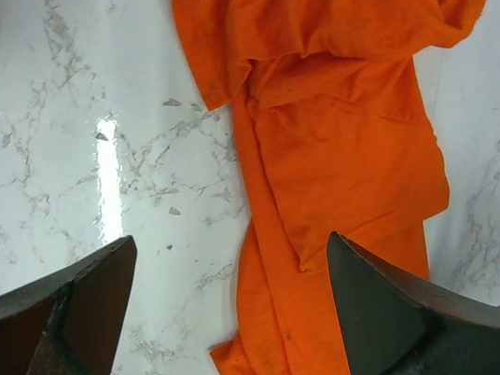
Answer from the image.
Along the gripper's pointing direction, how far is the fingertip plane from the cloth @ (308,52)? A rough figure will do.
~7 inches

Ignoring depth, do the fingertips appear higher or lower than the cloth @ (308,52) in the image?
lower

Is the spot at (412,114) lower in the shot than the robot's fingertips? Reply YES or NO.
NO

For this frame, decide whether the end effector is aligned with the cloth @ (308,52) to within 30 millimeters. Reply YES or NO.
NO

